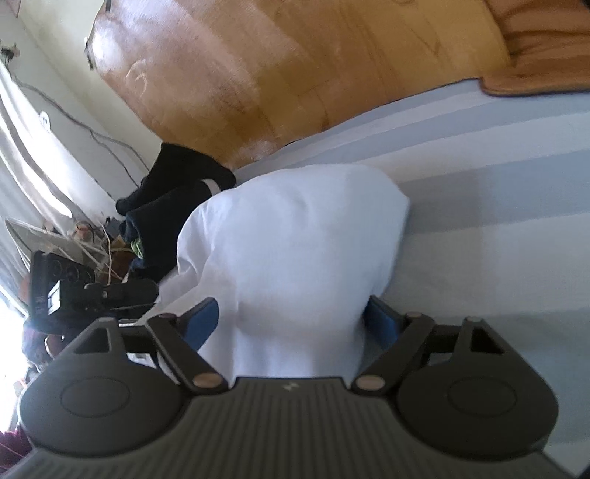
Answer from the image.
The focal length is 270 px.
farther from camera: the point at 328,339 or the point at 121,93?
=> the point at 121,93
What's the z-distance of the point at 505,212 from the camera?
=> 5.0 inches
Is the point at 342,234 or is the point at 285,65 the farther one from the camera?
=> the point at 285,65
